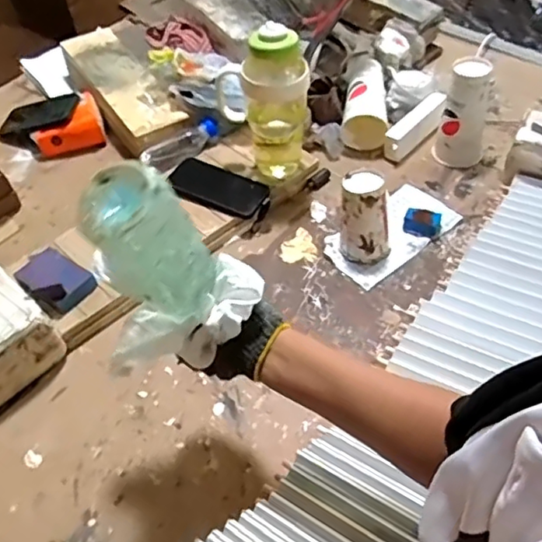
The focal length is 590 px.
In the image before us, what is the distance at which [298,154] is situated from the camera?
1069 mm

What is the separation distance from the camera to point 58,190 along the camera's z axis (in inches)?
42.43

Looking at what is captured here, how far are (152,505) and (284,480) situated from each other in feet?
0.563

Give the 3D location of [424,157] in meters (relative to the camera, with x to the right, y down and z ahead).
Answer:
(0.278, -0.201, 1.083)

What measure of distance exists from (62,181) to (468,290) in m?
0.732

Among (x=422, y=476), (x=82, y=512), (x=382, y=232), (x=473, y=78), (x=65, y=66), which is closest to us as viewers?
(x=422, y=476)

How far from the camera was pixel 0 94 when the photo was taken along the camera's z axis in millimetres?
1281

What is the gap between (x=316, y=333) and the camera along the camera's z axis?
2.795 feet

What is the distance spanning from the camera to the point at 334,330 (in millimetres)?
854

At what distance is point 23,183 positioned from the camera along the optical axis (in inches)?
43.04

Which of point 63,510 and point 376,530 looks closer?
point 376,530

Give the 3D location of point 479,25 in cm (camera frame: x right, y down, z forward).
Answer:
(63.0, -73.2, 183.0)

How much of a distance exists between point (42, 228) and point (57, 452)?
0.424m

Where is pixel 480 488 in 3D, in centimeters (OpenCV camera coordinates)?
(11.8, 12.3, 32.3)

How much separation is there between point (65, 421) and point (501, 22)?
1.660 meters

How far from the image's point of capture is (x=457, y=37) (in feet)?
4.614

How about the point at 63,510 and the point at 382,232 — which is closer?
the point at 63,510

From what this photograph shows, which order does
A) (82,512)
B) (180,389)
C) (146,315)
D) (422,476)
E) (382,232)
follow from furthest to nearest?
(382,232)
(180,389)
(82,512)
(146,315)
(422,476)

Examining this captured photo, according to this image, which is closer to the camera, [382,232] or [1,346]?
[1,346]

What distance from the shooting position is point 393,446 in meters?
0.513

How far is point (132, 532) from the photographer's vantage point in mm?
666

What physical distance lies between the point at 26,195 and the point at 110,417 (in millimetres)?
489

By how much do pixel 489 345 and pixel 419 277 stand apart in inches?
7.27
